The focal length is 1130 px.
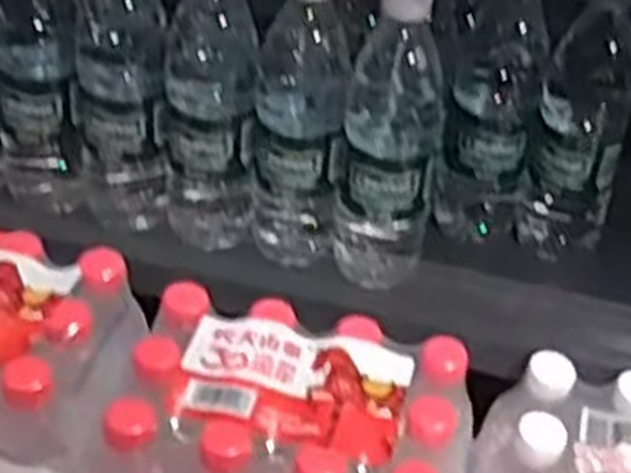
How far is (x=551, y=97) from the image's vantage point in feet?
2.61

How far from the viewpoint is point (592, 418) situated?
72.8cm

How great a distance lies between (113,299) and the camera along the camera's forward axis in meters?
0.81

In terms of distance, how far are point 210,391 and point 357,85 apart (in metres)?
0.23

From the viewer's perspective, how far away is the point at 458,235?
2.911 feet

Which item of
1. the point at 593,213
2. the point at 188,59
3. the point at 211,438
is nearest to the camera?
the point at 211,438

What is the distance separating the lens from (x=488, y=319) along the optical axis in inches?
32.39

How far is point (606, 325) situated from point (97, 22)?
41.9 centimetres

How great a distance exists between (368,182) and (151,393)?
8.04 inches

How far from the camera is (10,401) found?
717 mm

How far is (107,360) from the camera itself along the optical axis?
0.82 metres

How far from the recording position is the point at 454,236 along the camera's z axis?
88.8 cm

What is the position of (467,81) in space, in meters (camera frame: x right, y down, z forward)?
(0.110, -0.112, 0.812)

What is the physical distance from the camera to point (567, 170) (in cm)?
81.5

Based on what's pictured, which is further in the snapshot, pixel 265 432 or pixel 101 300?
pixel 101 300

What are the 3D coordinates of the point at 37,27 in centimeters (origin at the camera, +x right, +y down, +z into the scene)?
(-19.1, -14.4, 79.0)

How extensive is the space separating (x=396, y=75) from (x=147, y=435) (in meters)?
0.28

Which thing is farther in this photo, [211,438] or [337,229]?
[337,229]

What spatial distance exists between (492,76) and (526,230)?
5.54 inches

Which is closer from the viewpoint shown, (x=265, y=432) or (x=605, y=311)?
(x=265, y=432)

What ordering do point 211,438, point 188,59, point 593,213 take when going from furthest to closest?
point 593,213, point 188,59, point 211,438

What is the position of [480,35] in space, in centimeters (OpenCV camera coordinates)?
(11.7, -14.1, 79.2)

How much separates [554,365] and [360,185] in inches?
7.13
